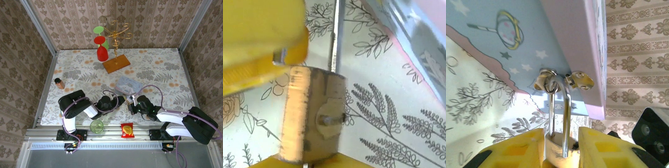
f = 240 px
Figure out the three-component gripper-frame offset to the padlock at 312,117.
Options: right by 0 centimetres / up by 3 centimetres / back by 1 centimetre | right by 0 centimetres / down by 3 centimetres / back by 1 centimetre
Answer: right by 0 centimetres / up by 3 centimetres / back by 1 centimetre
